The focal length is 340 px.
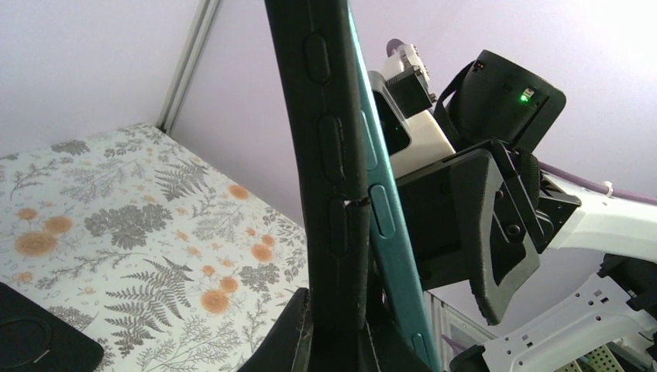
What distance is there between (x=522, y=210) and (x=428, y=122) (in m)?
0.070

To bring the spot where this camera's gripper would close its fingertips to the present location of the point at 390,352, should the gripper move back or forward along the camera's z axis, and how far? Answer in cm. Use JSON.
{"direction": "back", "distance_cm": 3.7}

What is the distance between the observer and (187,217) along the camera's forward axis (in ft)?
1.970

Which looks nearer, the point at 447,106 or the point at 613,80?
the point at 447,106

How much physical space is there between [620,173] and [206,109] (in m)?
0.864

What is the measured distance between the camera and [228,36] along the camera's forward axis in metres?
0.712

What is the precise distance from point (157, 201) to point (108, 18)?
299 mm

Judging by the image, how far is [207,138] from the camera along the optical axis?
80.7 cm

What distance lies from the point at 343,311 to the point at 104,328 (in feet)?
1.449

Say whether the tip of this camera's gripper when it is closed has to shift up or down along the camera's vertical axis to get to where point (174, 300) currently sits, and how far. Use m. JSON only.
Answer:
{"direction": "down", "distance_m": 0.126}

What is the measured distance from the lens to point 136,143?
683 mm

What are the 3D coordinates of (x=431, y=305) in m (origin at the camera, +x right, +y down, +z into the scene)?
(0.240, 0.283, 0.785)

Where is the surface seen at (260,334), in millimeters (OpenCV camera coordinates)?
(-102, 221, 494)

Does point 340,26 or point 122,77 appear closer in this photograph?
point 340,26

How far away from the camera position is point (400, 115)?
178 millimetres

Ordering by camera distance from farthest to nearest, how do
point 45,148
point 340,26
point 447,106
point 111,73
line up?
point 111,73, point 45,148, point 447,106, point 340,26

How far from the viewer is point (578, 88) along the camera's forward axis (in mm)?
595

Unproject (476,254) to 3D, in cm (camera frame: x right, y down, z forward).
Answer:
(5.6, 2.7, 12.8)

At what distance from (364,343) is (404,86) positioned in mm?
137

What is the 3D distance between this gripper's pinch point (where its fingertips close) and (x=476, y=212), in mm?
79

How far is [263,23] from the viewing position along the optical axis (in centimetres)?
68.7

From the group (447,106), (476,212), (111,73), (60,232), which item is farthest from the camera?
(111,73)

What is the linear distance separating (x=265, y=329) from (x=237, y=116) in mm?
475

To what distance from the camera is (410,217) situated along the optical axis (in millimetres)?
189

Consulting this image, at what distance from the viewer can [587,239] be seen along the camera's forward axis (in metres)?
0.298

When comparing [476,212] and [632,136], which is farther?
[632,136]

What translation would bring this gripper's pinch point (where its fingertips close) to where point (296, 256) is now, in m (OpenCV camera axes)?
(-0.069, 0.108, 0.579)
